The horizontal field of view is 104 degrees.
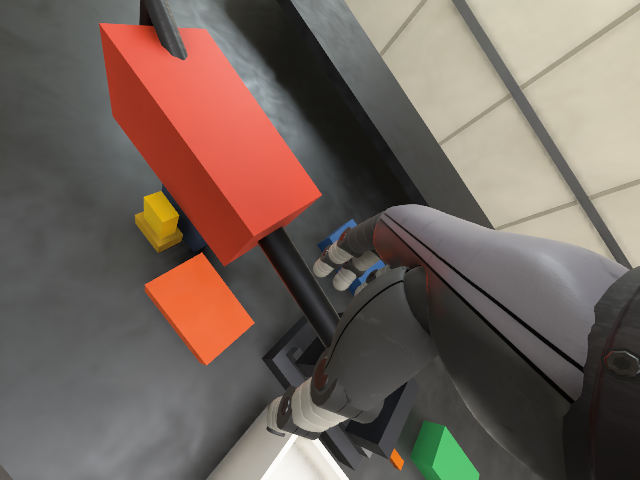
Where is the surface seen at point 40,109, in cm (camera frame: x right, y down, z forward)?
(-40.1, -18.7, 36.0)

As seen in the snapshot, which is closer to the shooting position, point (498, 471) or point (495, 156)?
point (498, 471)

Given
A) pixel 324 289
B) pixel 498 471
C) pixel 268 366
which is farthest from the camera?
pixel 498 471

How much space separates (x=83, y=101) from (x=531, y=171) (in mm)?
1927

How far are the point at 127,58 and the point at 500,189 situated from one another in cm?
190.8

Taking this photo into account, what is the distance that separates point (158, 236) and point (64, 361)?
173 mm

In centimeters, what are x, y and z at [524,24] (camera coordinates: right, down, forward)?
(98.3, -103.6, 120.4)

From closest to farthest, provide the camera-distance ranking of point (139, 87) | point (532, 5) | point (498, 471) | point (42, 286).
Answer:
point (139, 87) → point (42, 286) → point (498, 471) → point (532, 5)

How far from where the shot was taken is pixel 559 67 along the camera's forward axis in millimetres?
1201

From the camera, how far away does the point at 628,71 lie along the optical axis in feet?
3.568

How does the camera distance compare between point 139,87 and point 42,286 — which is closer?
point 139,87

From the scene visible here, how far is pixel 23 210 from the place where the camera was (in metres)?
0.315

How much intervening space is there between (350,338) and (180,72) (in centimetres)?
28.5

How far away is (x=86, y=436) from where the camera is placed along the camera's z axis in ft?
0.927

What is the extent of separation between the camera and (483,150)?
1547 mm

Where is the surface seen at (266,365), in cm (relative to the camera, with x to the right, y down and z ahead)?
(-8.8, 20.6, 41.1)

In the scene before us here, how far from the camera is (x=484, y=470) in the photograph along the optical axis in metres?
0.599

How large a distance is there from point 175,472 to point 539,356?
0.439 metres

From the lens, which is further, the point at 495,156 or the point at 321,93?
the point at 495,156

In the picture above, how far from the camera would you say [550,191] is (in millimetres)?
1444

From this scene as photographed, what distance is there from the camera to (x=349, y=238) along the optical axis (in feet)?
0.516

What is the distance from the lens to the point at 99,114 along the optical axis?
0.399 metres

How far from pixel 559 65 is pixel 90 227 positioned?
188.1 cm
